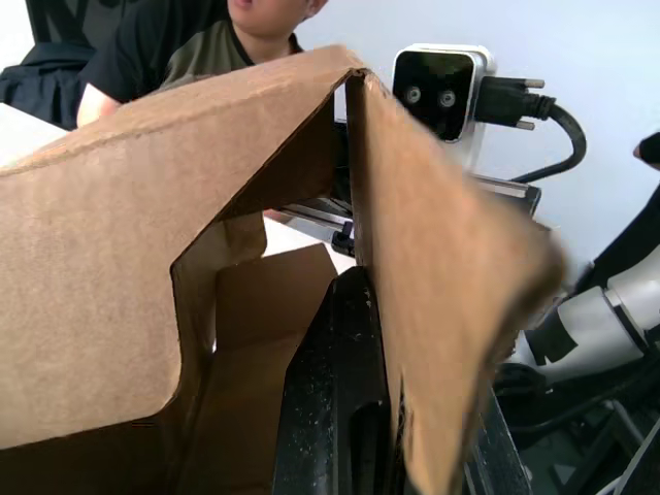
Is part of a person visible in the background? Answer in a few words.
Yes, near the top left.
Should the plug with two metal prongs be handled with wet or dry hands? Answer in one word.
Dry
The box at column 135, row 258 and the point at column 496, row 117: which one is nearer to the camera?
the box at column 135, row 258
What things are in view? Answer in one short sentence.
There is an open cardboard box, a black gripper, a plug with a cable, a white and black robotic arm, and a seated person.
